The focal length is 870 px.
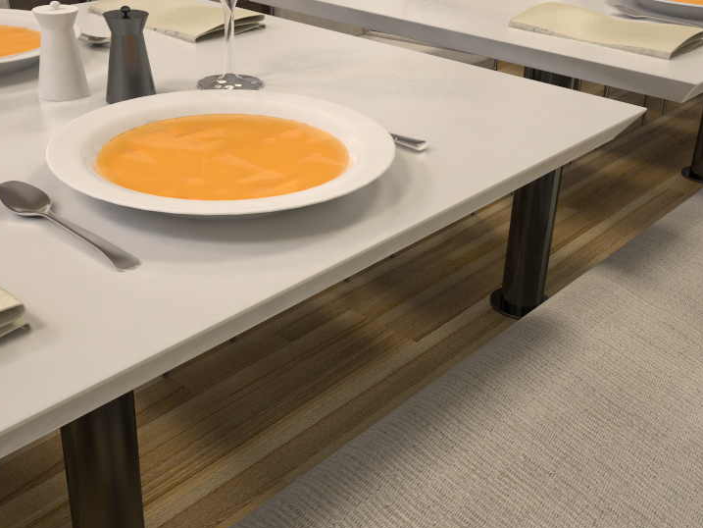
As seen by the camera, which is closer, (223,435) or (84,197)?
(84,197)

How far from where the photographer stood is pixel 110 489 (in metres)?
1.19

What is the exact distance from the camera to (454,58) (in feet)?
7.54

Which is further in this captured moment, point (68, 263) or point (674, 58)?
point (674, 58)

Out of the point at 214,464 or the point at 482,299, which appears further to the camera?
the point at 482,299

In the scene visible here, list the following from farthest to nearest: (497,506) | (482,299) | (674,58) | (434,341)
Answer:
(482,299) → (434,341) → (674,58) → (497,506)

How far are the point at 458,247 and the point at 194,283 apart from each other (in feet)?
5.85

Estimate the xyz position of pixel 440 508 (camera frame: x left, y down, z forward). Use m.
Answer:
(-0.08, 0.22, 0.81)

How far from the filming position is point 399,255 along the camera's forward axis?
2.32 m

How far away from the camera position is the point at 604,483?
88 centimetres

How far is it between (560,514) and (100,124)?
0.58 metres

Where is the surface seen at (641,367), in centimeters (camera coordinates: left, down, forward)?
(-34, 12, 104)

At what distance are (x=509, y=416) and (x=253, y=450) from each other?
80 cm

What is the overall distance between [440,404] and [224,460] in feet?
2.55

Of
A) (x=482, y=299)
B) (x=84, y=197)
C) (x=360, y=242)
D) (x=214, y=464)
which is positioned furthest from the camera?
(x=482, y=299)

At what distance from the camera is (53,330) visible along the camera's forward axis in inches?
22.7

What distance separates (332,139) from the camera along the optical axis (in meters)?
0.86

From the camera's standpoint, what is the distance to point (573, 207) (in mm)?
2638

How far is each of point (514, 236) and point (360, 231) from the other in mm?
1336

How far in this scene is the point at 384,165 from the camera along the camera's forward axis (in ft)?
2.51

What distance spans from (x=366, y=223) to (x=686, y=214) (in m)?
0.81

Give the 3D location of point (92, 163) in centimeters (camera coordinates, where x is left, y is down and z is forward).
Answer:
(23, -9, 77)

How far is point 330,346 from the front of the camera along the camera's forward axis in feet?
6.33
